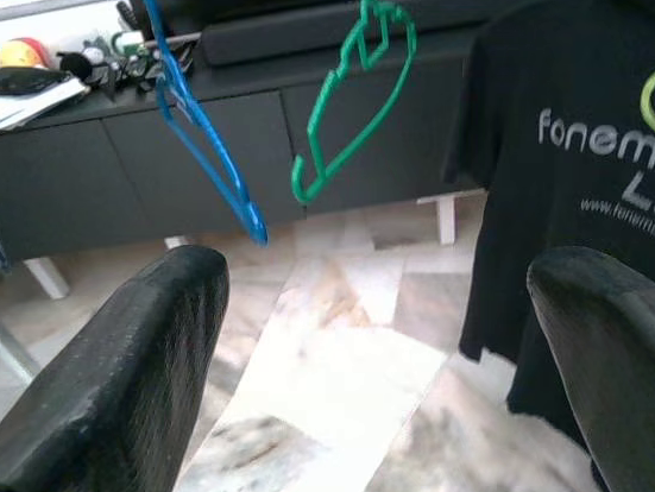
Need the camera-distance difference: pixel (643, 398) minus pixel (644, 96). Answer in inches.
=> -14.2
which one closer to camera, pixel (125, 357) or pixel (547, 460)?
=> pixel (125, 357)
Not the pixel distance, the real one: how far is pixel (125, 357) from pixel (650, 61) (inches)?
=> 19.7
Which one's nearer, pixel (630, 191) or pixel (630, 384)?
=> pixel (630, 384)
